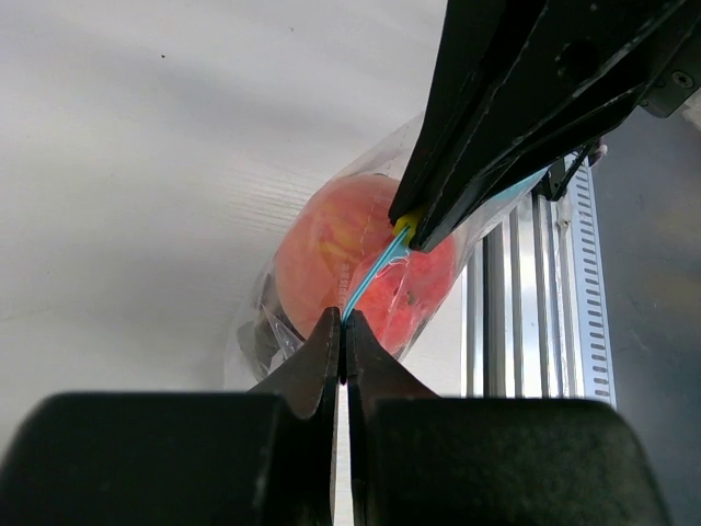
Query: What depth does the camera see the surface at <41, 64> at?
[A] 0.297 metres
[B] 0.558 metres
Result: A
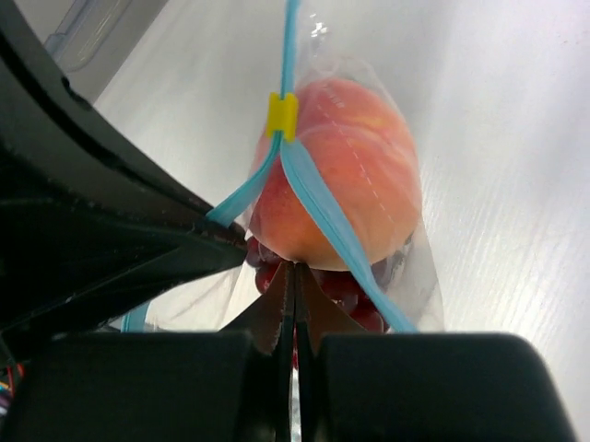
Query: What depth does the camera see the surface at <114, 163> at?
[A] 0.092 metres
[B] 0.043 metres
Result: A
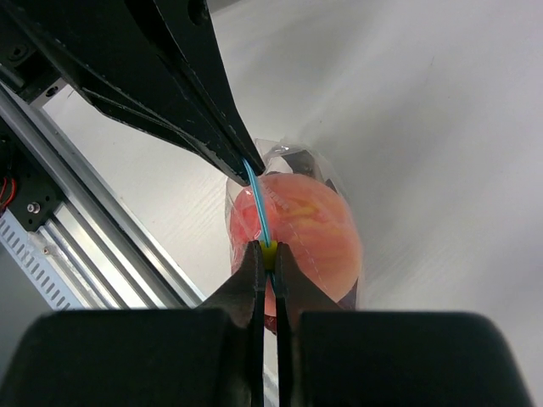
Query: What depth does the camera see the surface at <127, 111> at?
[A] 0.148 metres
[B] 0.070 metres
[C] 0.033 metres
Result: A
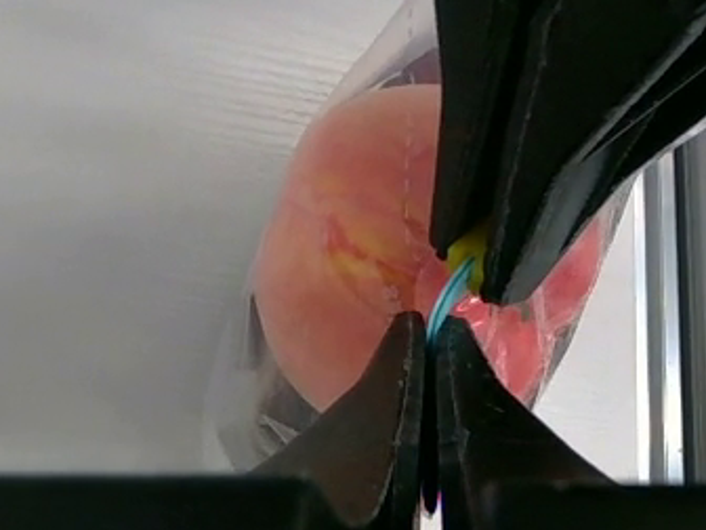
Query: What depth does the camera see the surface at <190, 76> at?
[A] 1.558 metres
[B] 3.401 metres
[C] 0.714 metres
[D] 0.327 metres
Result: D
